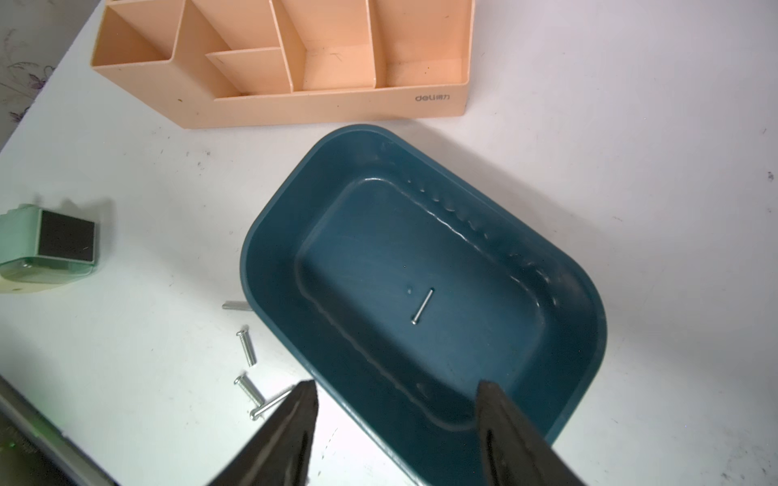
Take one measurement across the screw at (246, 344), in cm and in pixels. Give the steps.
Real span ~ 3.4 cm
Edge pixels: (241, 330), (254, 364)
Span in the image = sqrt((254 - 241)**2 + (364 - 330)**2) = 36 px
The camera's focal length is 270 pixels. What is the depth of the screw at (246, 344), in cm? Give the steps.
Distance from the camera = focal length * real span / span in the image = 270 * 3.4 / 36 = 25.5 cm
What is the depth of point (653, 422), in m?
0.210
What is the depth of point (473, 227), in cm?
23.8
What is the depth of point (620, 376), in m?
0.218
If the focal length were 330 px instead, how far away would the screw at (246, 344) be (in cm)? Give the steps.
Distance from the camera = focal length * real span / span in the image = 330 * 3.4 / 36 = 31.2 cm
